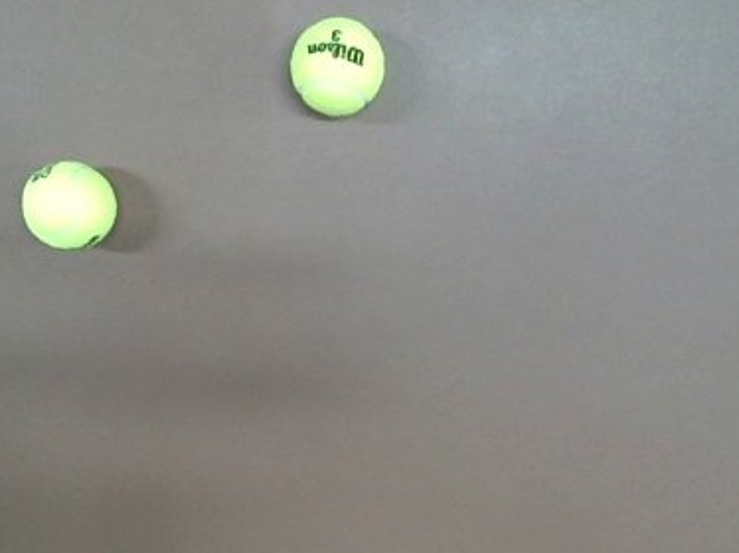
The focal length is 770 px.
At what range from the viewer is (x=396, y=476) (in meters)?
0.663

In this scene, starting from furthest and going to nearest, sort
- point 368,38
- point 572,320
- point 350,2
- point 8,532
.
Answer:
1. point 8,532
2. point 572,320
3. point 350,2
4. point 368,38

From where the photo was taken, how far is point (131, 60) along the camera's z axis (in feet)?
1.991

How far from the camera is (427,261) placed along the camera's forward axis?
63.0cm

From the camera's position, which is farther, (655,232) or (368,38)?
(655,232)

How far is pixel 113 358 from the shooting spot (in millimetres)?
649

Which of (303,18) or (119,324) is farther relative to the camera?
(119,324)

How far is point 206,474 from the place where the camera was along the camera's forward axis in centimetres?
66.6

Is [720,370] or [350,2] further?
[720,370]

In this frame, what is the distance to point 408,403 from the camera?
0.651 metres

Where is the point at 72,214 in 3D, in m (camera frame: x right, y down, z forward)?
(-0.219, -0.045, 0.565)

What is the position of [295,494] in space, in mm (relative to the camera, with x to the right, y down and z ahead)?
(-66, 195, 667)

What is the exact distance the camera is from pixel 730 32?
595mm

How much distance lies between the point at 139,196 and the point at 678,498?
0.530 m

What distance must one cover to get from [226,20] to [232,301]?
0.720 ft

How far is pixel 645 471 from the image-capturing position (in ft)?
2.158

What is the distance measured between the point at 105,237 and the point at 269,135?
160 mm

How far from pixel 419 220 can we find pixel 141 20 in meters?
0.265

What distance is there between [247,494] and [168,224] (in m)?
0.247

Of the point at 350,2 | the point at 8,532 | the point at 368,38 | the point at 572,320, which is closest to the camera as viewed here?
the point at 368,38

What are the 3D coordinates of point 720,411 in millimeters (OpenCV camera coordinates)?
(300, 116, 647)

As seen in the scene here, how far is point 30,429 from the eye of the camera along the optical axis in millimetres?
662

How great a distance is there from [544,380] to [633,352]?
0.253ft
